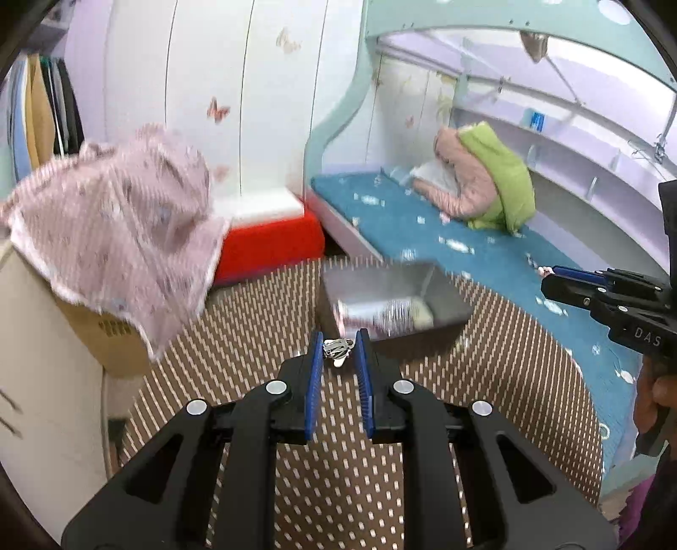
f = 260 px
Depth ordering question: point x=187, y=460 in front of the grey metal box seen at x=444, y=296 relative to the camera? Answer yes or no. yes
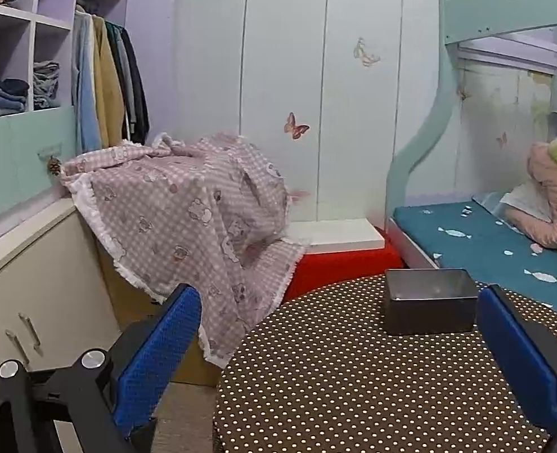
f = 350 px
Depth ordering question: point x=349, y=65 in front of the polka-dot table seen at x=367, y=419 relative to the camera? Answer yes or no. no
